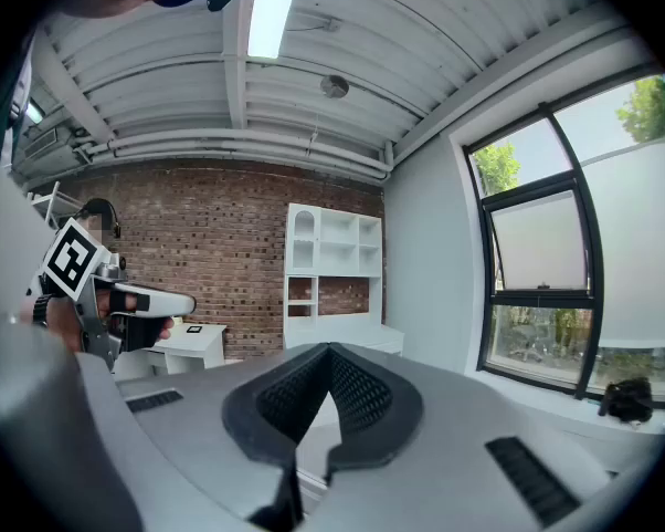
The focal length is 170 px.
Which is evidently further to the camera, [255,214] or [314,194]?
[314,194]

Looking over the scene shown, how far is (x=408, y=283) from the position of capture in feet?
5.829

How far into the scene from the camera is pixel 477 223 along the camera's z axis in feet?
3.827

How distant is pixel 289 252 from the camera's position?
4.634ft

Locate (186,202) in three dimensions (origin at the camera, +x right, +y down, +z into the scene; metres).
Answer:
(-1.533, -0.652, 1.346)

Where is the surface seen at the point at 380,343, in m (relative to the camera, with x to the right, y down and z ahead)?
(0.394, 0.638, 1.275)

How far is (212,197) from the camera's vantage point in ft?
4.765

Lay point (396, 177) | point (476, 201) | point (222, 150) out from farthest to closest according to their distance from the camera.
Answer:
point (396, 177) > point (222, 150) > point (476, 201)

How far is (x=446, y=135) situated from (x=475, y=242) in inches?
43.11

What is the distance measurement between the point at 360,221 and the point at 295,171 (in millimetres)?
972

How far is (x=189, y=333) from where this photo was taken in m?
1.070

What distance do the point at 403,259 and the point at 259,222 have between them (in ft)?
5.458

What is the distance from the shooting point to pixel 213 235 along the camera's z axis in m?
1.456

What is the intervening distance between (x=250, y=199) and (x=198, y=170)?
0.722 metres

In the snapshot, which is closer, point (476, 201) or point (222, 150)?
point (476, 201)

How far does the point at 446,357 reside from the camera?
1.215 m

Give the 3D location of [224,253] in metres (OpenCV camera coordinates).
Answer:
(-1.073, -0.117, 1.491)

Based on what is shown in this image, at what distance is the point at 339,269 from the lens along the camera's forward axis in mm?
1821

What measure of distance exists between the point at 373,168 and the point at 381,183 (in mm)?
320

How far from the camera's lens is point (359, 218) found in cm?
169.5

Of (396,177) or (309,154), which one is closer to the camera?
(309,154)

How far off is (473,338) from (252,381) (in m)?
1.646

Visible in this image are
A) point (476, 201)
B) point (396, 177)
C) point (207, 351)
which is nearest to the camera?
point (207, 351)
